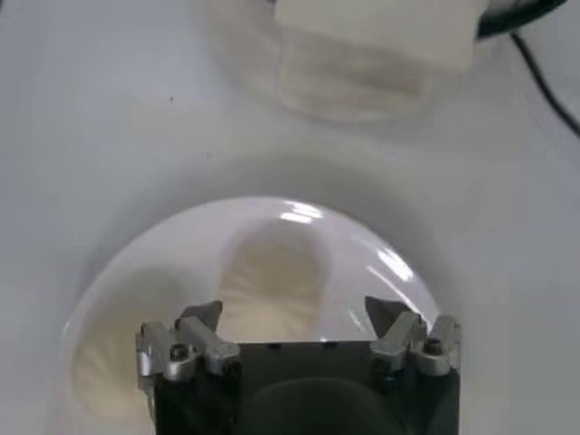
Operator: Is it more than 800 millimeters from the camera to the surface at (x=60, y=156)?
Robot: No
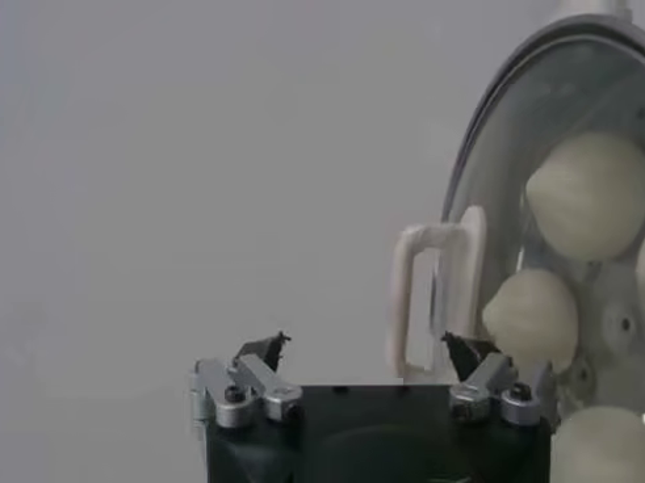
Operator: Is it more than 100 millimeters from the camera to the surface at (x=565, y=41)?
Robot: Yes
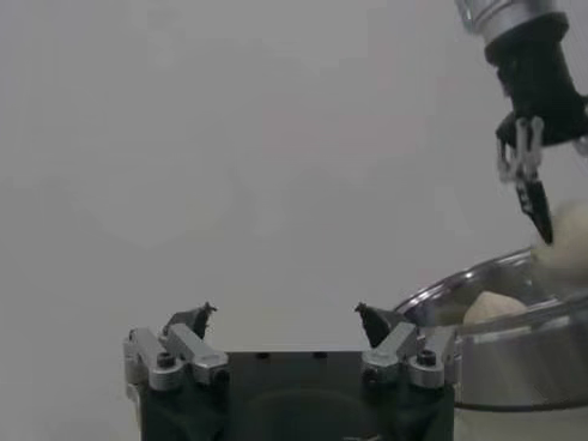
Operator: Is it more than 1100 millimeters from the camera to the surface at (x=359, y=169)?
Robot: No
